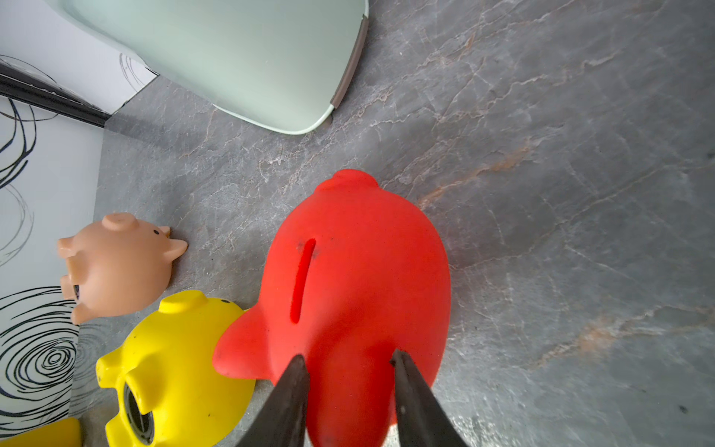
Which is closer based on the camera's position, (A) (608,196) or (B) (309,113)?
(A) (608,196)

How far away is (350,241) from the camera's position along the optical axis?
0.102m

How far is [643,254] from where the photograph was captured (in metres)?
0.124

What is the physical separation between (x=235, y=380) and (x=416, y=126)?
235mm

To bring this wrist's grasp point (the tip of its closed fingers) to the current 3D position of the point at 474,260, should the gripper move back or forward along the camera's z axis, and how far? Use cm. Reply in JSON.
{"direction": "forward", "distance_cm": 6.7}

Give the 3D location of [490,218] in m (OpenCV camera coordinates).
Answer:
(0.090, -0.002, 0.160)

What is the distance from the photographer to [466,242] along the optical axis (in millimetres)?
166

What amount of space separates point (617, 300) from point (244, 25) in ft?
0.793

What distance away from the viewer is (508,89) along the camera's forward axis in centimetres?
16.3

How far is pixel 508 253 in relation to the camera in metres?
0.153

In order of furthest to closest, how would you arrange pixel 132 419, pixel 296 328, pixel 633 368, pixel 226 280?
pixel 226 280 > pixel 132 419 > pixel 633 368 > pixel 296 328

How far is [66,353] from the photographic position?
0.584m

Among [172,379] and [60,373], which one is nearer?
[172,379]

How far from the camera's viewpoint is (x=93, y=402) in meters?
0.467

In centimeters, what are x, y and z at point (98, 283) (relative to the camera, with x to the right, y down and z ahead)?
(-27.8, 6.3, 27.6)

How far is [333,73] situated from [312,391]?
20.0 centimetres

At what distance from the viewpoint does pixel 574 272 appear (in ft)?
0.446

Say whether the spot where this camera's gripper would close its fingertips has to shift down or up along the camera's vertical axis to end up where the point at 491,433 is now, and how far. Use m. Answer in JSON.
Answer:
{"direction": "down", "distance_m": 0.065}

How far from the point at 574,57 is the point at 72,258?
0.466 meters

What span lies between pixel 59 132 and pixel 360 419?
908 mm

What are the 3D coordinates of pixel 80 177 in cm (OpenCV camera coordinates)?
(-67.0, -10.5, 62.2)

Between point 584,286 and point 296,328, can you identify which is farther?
point 584,286

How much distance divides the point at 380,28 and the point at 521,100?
134mm

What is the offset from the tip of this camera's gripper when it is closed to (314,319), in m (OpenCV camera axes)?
(-0.014, -0.016, 0.001)

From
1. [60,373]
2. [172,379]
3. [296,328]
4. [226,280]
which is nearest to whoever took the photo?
[296,328]

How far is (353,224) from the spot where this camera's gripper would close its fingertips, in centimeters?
5.1

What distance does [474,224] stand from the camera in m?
0.164
